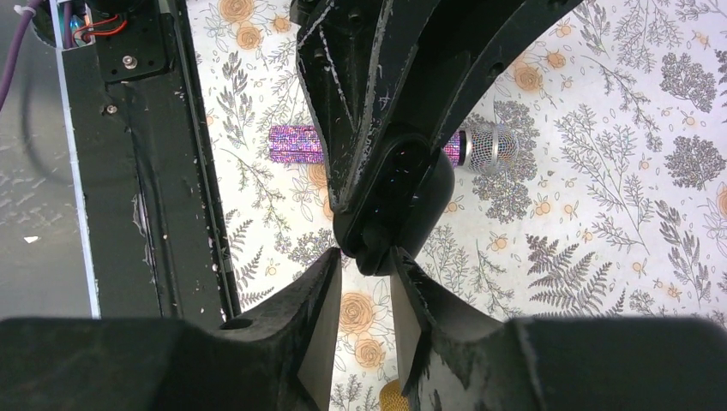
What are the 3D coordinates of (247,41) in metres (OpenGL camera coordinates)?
(-0.132, 0.186, -0.406)

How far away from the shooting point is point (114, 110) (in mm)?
390

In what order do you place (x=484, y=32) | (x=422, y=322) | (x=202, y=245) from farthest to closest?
(x=202, y=245)
(x=484, y=32)
(x=422, y=322)

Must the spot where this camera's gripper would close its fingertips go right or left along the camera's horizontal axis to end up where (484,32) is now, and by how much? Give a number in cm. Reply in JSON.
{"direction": "right", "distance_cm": 4.8}

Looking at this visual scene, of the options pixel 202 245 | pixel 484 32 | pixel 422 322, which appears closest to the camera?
pixel 422 322

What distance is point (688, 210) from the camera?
38.0 cm

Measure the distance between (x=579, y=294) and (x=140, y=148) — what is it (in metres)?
0.48

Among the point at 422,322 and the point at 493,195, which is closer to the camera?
the point at 422,322

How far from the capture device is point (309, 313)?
82mm

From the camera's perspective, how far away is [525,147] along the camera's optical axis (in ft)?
1.28

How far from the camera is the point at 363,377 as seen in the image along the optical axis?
1.175ft

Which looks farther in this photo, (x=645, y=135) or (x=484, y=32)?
(x=645, y=135)

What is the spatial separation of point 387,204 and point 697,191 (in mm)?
403

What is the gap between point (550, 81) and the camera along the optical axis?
39.9cm

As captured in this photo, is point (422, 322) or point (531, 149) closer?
point (422, 322)

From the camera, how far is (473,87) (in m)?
0.16

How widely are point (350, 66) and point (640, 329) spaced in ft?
0.49

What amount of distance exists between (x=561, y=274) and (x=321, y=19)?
33.8 cm

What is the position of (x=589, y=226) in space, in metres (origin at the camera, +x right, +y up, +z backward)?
(0.228, -0.017, -0.378)

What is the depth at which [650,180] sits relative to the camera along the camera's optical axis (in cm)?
38.4

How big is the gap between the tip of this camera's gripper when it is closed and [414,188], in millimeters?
35

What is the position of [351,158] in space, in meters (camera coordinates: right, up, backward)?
(-0.006, 0.021, -0.155)

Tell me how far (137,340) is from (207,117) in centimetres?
40.7

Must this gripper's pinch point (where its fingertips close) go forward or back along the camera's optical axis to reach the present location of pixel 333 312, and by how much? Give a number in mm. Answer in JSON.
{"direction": "back", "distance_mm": 31}

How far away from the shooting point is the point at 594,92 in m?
0.40

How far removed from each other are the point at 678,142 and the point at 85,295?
63.3 centimetres

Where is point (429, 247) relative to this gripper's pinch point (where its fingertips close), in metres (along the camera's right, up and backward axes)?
(0.064, -0.020, -0.226)
